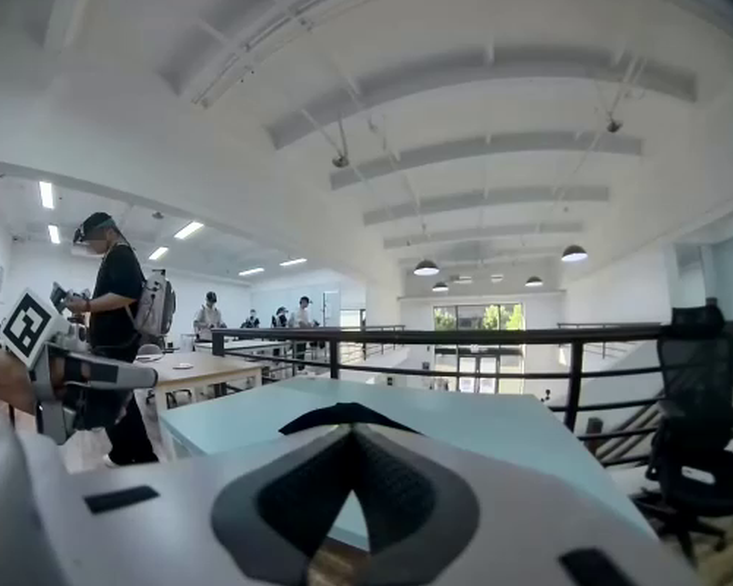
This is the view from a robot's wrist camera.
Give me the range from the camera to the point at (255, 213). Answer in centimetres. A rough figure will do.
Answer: Around 272 centimetres
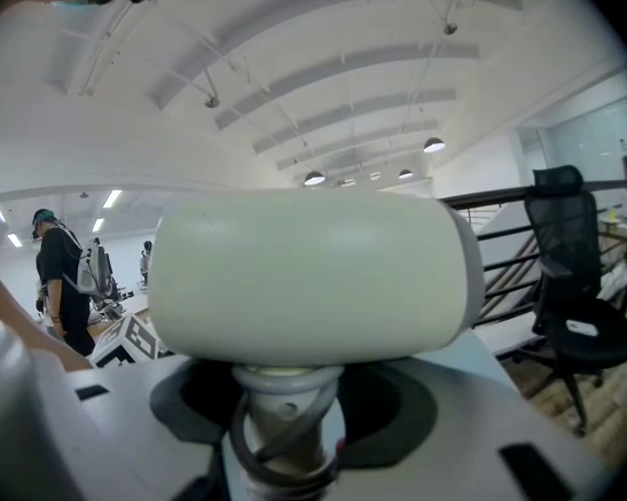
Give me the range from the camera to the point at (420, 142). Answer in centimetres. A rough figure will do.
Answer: Around 535 centimetres
